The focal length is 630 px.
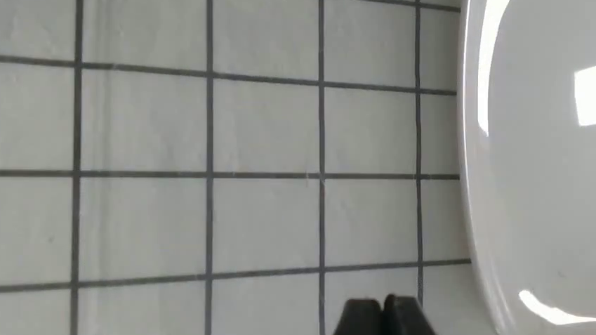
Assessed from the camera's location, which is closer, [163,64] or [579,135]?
[163,64]

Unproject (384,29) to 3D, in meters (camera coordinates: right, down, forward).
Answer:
(0.039, -0.062, 0.284)

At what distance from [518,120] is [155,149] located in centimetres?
16.9

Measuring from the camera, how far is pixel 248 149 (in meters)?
0.259

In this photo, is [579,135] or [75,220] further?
[579,135]

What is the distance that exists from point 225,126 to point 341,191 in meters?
0.056

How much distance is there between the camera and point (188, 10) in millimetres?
255

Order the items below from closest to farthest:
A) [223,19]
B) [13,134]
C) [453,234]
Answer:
[13,134] < [223,19] < [453,234]

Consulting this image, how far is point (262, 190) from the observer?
26.0 cm

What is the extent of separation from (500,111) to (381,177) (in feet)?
0.227

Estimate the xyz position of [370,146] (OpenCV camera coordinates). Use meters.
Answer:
(0.032, -0.009, 0.278)

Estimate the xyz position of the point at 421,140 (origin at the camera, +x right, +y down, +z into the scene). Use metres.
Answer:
(0.057, -0.013, 0.287)

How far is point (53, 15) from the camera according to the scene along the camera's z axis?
23.9 centimetres

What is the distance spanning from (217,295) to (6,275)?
73mm

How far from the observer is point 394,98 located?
28.4 centimetres

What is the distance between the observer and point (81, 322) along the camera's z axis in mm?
234

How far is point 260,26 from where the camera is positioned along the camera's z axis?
26.4 centimetres

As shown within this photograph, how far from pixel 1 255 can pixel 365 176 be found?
0.465ft

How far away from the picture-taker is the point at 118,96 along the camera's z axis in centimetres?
24.4

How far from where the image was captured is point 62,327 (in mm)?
232

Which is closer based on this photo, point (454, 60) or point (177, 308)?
point (177, 308)

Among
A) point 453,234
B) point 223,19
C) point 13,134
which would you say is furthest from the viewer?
point 453,234

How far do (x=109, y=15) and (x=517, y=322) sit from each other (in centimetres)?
21.9
